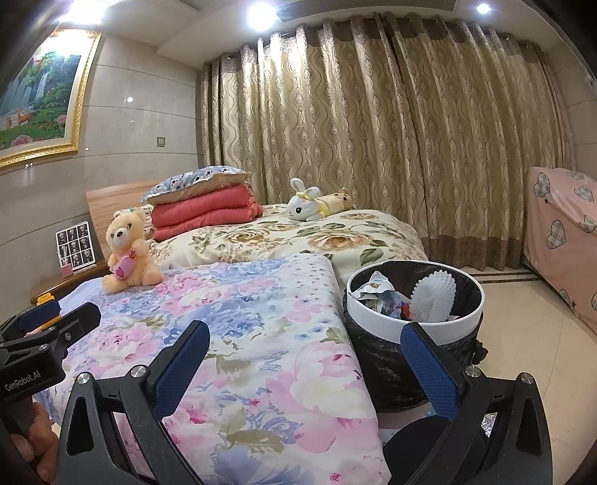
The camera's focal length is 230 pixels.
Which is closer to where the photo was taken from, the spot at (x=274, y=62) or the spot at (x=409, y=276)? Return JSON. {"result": "spot at (x=409, y=276)"}
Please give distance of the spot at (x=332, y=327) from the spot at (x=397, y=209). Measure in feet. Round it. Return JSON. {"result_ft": 5}
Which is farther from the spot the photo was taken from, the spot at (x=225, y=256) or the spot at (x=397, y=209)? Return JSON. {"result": "spot at (x=397, y=209)"}
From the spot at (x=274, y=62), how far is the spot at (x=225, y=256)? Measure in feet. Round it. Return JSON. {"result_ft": 6}
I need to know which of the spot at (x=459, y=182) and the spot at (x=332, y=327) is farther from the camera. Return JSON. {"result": "spot at (x=459, y=182)"}
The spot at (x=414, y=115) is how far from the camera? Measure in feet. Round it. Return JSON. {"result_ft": 4}
